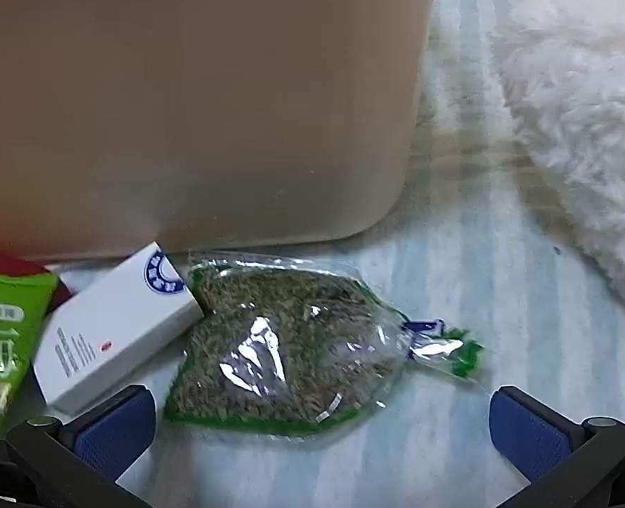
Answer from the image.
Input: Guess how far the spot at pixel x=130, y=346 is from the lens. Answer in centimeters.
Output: About 15.5 centimeters
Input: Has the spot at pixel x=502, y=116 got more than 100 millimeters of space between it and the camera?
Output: Yes
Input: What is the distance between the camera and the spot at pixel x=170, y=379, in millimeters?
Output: About 164 millimeters
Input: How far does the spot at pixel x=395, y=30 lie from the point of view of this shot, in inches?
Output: About 5.0 inches
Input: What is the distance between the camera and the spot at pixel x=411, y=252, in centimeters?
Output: About 18.9 centimeters
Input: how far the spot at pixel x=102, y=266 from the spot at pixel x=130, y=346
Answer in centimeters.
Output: About 4.9 centimeters
